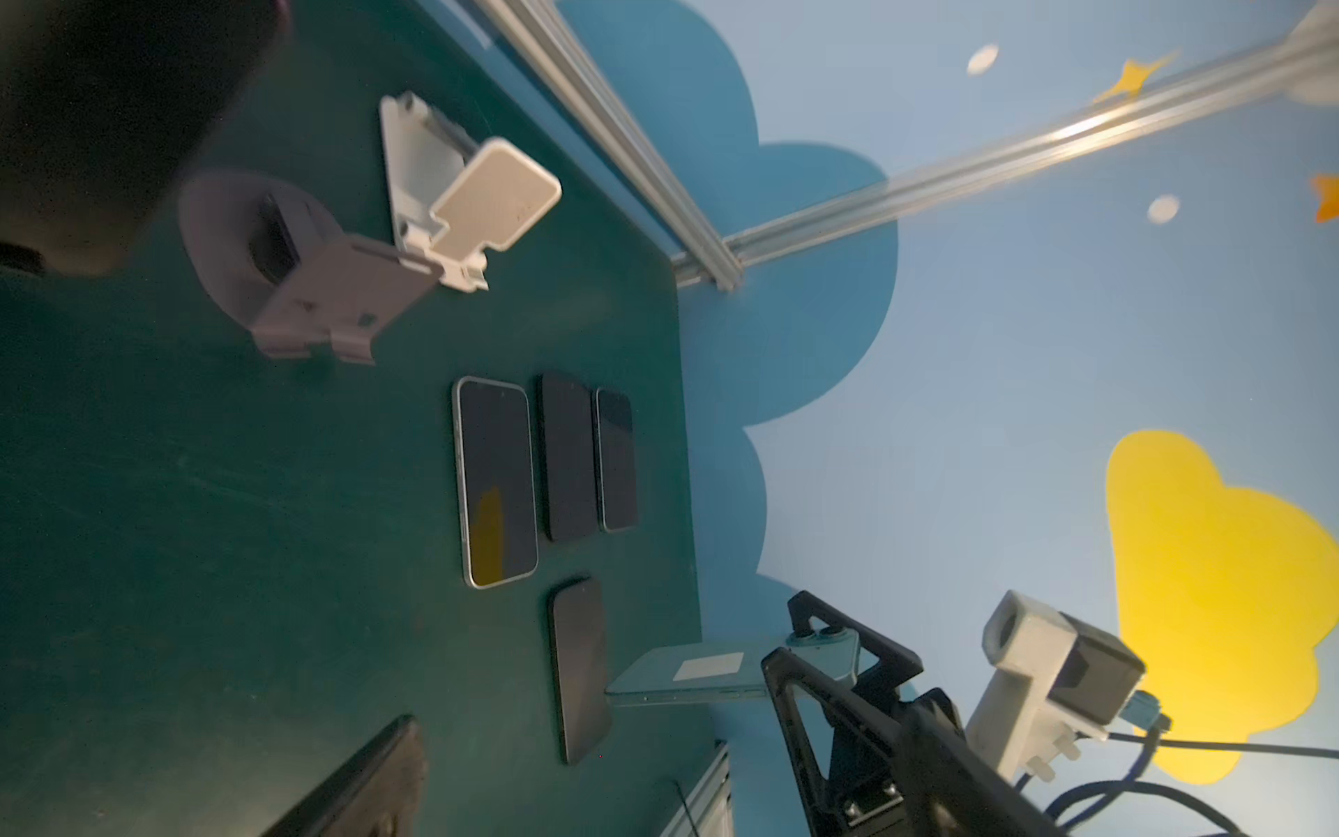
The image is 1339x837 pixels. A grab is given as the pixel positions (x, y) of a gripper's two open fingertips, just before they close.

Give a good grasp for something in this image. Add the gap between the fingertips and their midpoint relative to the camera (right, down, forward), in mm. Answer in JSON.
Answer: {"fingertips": [[255, 264], [432, 301]], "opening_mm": 81, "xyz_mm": [-144, -80, 224]}

